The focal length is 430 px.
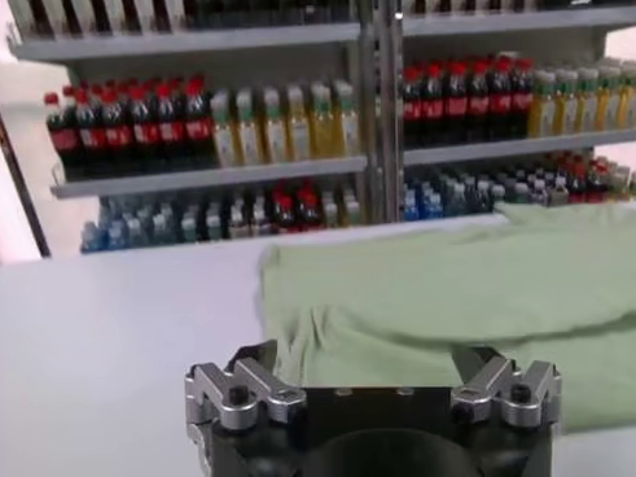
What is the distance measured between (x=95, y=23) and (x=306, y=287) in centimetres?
103.8

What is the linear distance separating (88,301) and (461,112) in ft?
3.686

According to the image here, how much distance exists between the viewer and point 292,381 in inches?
12.86

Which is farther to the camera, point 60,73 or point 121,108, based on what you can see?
point 60,73

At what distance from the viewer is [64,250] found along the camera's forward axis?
1.775m

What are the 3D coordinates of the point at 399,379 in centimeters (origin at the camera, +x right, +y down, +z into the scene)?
(6.2, 10.7, 32.0)

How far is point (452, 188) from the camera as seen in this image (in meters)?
1.354

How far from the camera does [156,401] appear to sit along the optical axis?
1.068 ft

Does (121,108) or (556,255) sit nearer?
(556,255)

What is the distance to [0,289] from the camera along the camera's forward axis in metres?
0.510

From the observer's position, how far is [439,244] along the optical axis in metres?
0.522

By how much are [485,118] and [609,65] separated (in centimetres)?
48.0

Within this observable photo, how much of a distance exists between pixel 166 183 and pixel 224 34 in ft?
1.400

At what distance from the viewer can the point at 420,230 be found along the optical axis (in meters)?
0.567

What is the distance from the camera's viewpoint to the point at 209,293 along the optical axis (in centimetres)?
46.2

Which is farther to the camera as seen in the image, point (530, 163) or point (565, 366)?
point (530, 163)

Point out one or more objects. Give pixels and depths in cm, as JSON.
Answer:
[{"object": "green shirt", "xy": [534, 313], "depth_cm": 37.9}]

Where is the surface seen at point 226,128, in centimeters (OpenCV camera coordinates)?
(-25.3, -30.3, 120.4)
